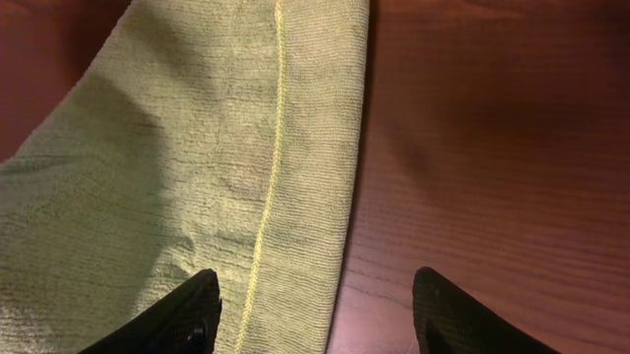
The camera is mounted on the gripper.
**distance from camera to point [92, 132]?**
Depth: 22.1 cm.

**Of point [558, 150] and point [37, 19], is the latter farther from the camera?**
yes

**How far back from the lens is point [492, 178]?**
Around 17.5 cm.

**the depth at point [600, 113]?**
Around 16.0 cm.

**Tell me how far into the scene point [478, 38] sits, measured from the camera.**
Looks like 17.6 cm.

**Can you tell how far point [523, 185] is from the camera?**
Roughly 17.0 cm from the viewpoint.

